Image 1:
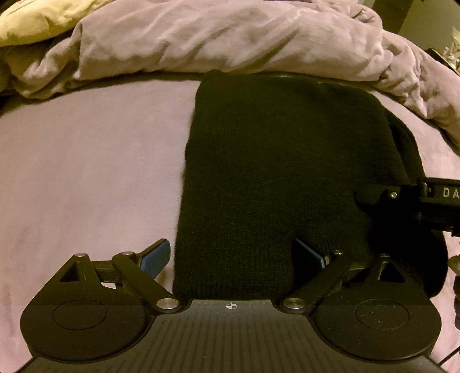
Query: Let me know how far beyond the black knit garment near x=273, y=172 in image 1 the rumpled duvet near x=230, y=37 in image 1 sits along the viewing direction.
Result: About 5.0 inches.
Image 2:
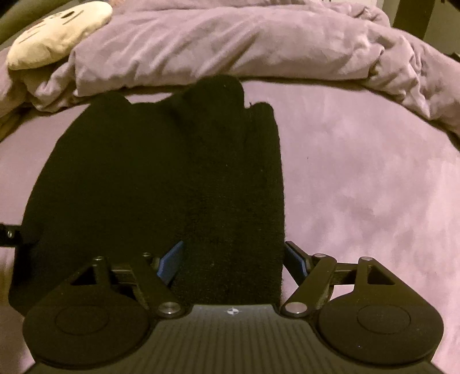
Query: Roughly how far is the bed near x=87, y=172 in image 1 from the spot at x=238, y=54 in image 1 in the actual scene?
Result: About 11.2 inches.
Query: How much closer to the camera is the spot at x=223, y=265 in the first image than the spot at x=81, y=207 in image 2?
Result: 1.1 inches.
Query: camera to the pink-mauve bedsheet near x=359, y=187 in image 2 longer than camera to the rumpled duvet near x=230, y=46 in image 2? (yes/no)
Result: No.
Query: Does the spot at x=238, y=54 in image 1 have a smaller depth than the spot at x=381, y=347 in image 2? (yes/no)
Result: No.
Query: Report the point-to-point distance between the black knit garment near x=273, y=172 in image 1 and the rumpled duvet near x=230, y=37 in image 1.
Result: About 10.5 inches.
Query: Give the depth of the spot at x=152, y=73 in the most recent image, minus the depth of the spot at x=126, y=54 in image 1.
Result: 2.3 inches.
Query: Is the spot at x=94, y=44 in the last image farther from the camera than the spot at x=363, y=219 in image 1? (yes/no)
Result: Yes.
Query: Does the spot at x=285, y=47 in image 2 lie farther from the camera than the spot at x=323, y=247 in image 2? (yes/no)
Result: Yes.
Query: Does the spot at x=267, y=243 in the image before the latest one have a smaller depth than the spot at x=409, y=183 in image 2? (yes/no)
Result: Yes.
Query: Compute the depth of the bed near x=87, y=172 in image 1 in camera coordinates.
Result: About 8.4 inches.
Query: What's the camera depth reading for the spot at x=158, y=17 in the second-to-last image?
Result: About 10.1 inches.
